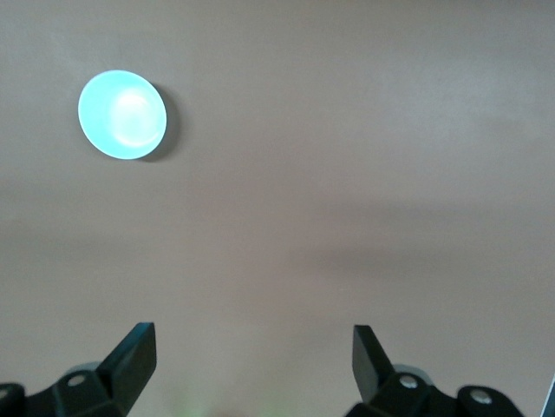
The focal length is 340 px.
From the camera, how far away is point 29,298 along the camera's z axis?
570mm

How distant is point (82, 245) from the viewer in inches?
21.82

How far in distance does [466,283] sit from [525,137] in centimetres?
27.5

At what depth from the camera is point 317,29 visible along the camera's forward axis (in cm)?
49.9

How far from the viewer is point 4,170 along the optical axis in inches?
20.35

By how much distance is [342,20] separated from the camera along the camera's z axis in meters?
0.498

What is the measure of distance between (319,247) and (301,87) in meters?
0.265

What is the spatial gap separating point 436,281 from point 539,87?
36.7 cm

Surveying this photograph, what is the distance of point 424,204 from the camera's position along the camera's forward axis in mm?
579

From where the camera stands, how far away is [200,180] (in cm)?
54.2

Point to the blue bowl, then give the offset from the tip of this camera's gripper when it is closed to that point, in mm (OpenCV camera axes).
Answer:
[122, 115], offset (-228, -202, 343)

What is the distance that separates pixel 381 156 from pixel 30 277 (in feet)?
2.043

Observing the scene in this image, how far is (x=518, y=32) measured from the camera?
520 mm

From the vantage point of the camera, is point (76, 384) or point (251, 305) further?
point (251, 305)

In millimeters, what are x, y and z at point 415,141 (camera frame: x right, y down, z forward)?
(224, -113, 551)

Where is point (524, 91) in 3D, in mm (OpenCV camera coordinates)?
(399, -193, 543)

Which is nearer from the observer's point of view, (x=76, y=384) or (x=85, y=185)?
(x=76, y=384)

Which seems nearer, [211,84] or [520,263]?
[211,84]
